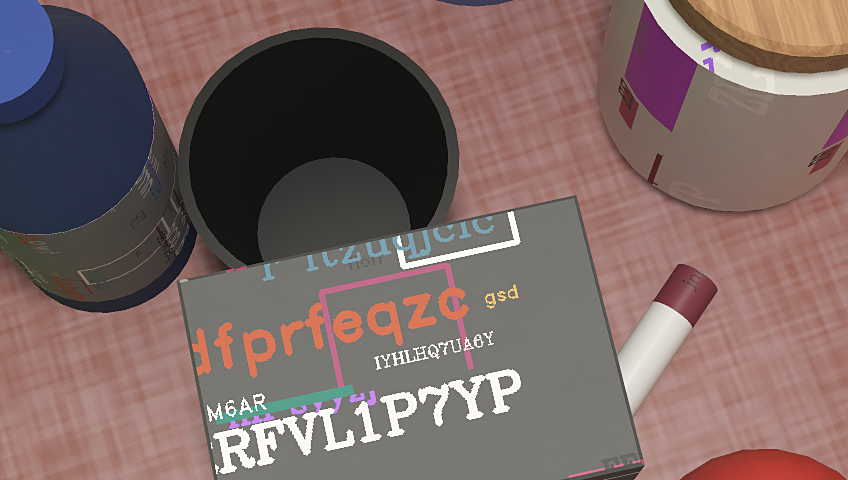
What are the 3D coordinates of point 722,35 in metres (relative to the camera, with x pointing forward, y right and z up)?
(0.439, 0.072, 0.050)

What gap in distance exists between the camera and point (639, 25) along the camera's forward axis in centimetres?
47.2

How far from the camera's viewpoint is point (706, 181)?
52.7 centimetres

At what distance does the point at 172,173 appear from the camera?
50.4 centimetres

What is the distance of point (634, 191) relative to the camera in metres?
0.559

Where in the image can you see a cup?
(315,147)

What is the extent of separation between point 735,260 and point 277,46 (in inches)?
6.25

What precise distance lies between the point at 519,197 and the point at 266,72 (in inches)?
3.87

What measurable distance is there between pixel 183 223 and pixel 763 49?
0.606 ft

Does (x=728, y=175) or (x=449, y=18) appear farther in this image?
(x=449, y=18)

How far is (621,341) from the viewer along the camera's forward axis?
0.547 m

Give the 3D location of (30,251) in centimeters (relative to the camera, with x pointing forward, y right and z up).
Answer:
(48.3, -10.5, -0.3)

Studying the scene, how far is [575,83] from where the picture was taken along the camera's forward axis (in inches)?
22.38

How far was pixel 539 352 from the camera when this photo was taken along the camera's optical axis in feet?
1.241

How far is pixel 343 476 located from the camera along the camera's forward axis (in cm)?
37.2

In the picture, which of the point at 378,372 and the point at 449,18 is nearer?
the point at 378,372

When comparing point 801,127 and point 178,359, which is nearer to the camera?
point 801,127

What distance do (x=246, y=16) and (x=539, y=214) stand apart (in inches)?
8.51
